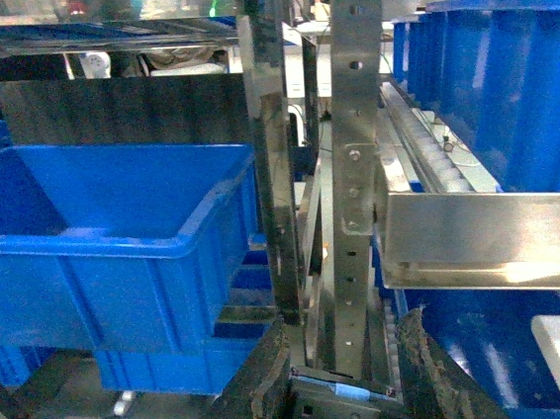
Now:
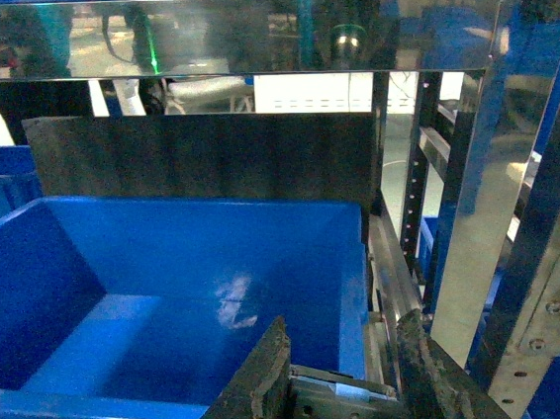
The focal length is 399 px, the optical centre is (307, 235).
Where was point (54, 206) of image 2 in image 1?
[22, 152]
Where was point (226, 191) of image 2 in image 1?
[156, 138]
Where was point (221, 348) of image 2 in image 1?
hidden
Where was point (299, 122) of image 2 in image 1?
[207, 81]
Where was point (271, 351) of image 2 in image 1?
on the gripper
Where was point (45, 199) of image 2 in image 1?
[13, 147]
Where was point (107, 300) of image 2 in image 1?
[67, 232]
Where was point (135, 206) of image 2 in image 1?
[85, 151]
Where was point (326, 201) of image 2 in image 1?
[232, 144]
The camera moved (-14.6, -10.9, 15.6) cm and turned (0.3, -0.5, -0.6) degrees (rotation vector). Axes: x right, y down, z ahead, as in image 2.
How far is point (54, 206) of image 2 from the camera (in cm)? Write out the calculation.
In image 1: (22, 152)
Lens distortion: small
Corrected for the turn = (22, 152) rotated by (-0.3, 0.5, 0.6) degrees = (28, 152)
Parallax in y = 152 − 206 = -54 px
Pixels from centre = 152 − 235 = -83 px
Depth = (focal length × move down − pixels from centre × move ahead) ÷ parallax = (399 × (-10.9) − (-83) × 15.6) ÷ (-54) = (-4349.1 − (-1294.8)) ÷ (-54) = -3054.3 ÷ (-54) = 56.6 cm
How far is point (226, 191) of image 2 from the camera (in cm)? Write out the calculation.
In image 1: (156, 138)
Lens distortion: small
Corrected for the turn = (156, 138) rotated by (-0.3, 0.5, 0.6) degrees = (161, 139)
Parallax in x = 161 − 226 = -65 px
Pixels from centre = 161 − 307 = -146 px
Depth = (focal length × move right − pixels from centre × move ahead) ÷ parallax = (399 × (-14.6) − (-146) × 15.6) ÷ (-65) = (-5825.4 − (-2277.6)) ÷ (-65) = -3547.8 ÷ (-65) = 54.6 cm
